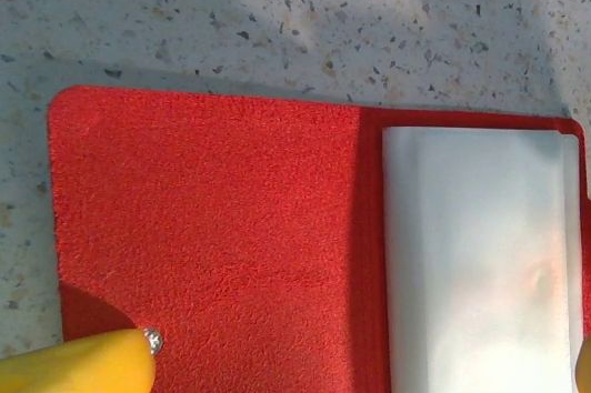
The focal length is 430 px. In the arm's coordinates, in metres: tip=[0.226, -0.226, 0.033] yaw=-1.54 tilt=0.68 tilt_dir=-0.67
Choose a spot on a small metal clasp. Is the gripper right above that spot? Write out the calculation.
Small metal clasp: at (156, 343)
Where the gripper would land: (322, 331)
Error right in the image ≈ -0.040 m
Error up in the image ≈ 0.002 m
Image right, in the arm's axes = (cos(yaw), sin(yaw)) = (cos(-1.54), sin(-1.54)) = (0.031, -1.000)
Image up, in the arm's axes = (-sin(yaw), cos(yaw)) = (1.000, 0.031)
Move = error right × image right + error up × image up = -0.040 × (0.031, -1.000) + 0.002 × (1.000, 0.031) = (0.001, 0.040) m
Goal = tip + move = (0.226, -0.226) + (0.001, 0.040) = (0.227, -0.186) m
Length of the move = √(0.001² + 0.040²) = 0.040 m
Lined up (within 0.02 m)? 0.040 ≥ 0.02, so no
